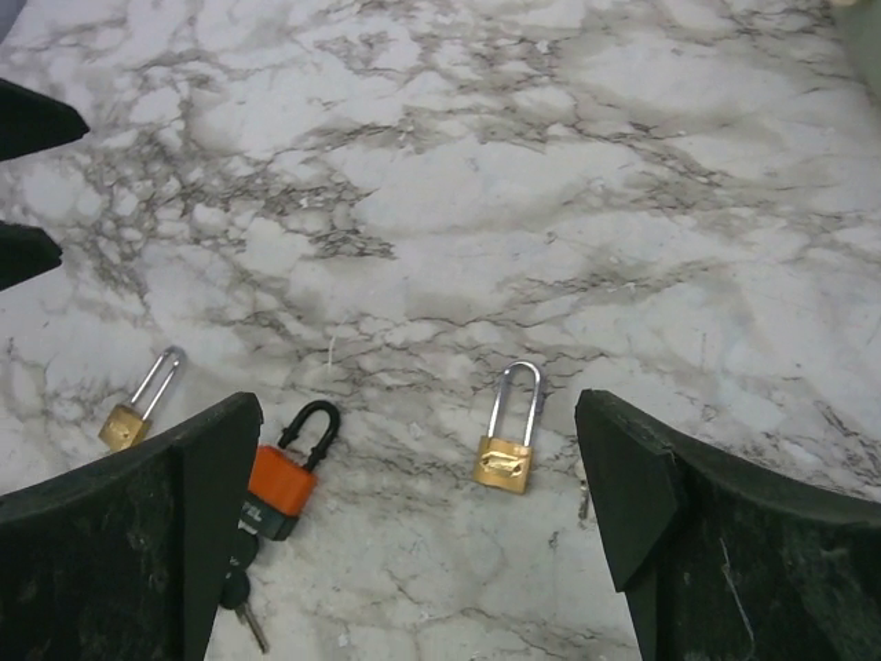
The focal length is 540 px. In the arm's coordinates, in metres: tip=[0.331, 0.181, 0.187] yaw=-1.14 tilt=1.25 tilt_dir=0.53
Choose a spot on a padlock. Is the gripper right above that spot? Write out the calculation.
Padlock: pixel (503, 464)
Spot straight below the gripper: (511, 465)
Offset right in the picture ≈ -0.004 m
Offset up in the picture ≈ 0.001 m
Picture right, in the arm's axes = (cos(yaw), sin(yaw)) = (cos(-1.14), sin(-1.14)) = (0.418, -0.909)
Picture up, in the arm's axes = (-sin(yaw), cos(yaw)) = (0.909, 0.418)
Move = offset right × picture right + offset up × picture up = -0.004 × (0.418, -0.909) + 0.001 × (0.909, 0.418) = (-0.001, 0.004) m
Goal = tip + move = (0.331, 0.181) + (-0.001, 0.004) = (0.330, 0.185) m
Distance to move = √((-0.001)² + 0.004²) = 0.004 m
Lined up (within 0.02 m)? 0.004 < 0.02, so yes
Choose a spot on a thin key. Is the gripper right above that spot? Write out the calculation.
Thin key: pixel (237, 585)
Spot straight below the gripper: (511, 465)
Offset right in the picture ≈ -0.171 m
Offset up in the picture ≈ -0.062 m
Picture right, in the arm's axes = (cos(yaw), sin(yaw)) = (cos(-1.14), sin(-1.14)) = (0.418, -0.909)
Picture up, in the arm's axes = (-sin(yaw), cos(yaw)) = (0.909, 0.418)
Move = offset right × picture right + offset up × picture up = -0.171 × (0.418, -0.909) + (-0.062) × (0.909, 0.418) = (-0.128, 0.130) m
Goal = tip + move = (0.331, 0.181) + (-0.128, 0.130) = (0.203, 0.311) m
Distance to move = √((-0.128)² + 0.130²) = 0.182 m
Lined up (within 0.02 m)? 0.182 ≥ 0.02, so no
